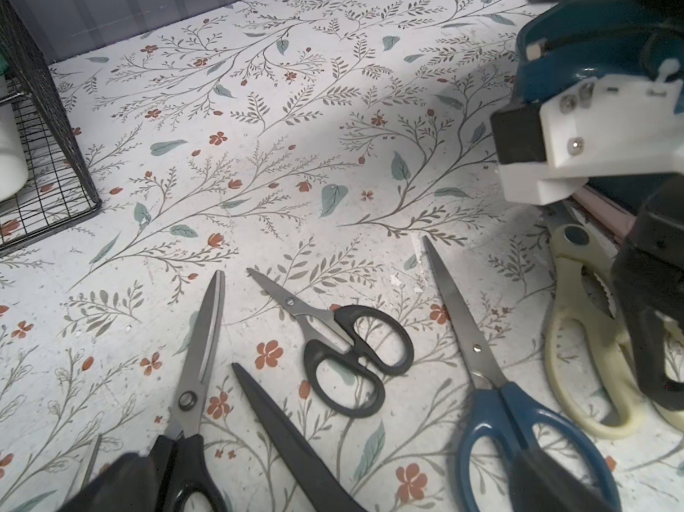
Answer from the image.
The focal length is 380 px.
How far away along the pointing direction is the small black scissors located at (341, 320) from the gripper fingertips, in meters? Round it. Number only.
0.12
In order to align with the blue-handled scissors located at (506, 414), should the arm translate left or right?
right
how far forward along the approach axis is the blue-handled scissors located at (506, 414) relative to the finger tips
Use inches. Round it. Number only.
3
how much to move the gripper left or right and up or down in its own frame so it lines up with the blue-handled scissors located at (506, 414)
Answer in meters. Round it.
right by 0.09, down by 0.06
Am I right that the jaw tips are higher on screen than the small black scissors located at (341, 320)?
no
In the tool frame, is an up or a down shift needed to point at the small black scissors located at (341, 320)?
down
